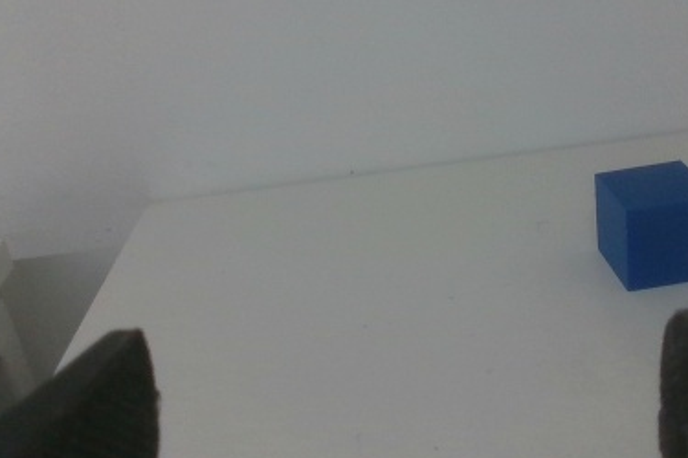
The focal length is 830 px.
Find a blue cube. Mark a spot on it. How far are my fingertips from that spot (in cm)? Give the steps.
Where the fingertips would meet: at (415, 384), depth ≈ 11.9 cm
Blue cube: at (657, 224), depth ≈ 42.3 cm
Forward = object depth - fingertip depth = 42.3 - 11.9 = 30.4 cm
Right of the fingertips ≈ 13.3 cm
Down from the fingertips ≈ -0.2 cm
Total distance = √(forward² + right² + down²) = √(30.4² + 13.3² + (-0.2)²) = 33.2 cm
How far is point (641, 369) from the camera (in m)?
0.38
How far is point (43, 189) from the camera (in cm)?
62.5
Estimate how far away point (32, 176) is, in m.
0.62
